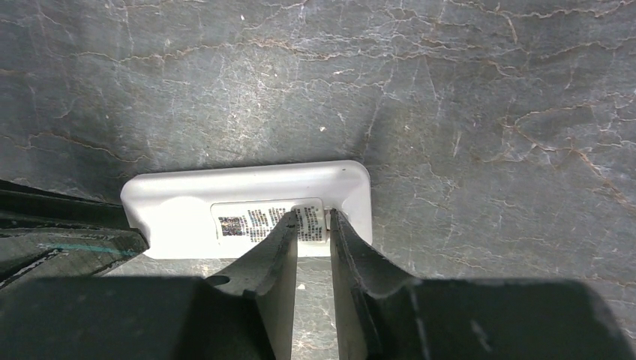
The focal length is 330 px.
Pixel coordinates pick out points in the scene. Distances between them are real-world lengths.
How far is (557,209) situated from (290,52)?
0.15 meters

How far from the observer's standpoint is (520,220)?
0.541 ft

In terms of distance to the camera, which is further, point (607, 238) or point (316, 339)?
point (316, 339)

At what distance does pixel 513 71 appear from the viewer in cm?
14.3

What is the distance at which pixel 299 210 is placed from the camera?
0.16m

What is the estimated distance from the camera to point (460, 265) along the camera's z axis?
0.18 meters

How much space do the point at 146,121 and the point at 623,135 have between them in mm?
231

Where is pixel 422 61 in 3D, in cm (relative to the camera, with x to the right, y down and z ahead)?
(4.8, -5.4, 14.6)

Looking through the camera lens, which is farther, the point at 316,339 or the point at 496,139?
the point at 316,339

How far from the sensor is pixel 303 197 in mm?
158

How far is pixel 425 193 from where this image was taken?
0.17 m

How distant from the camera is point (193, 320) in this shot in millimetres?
33

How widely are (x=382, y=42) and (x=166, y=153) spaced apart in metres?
0.13

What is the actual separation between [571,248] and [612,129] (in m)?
0.06

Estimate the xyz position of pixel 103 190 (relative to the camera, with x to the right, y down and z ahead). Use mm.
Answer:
(-126, 6, 189)

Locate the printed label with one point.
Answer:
(259, 221)

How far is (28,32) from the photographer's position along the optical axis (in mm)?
163

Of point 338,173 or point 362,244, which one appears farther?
point 338,173
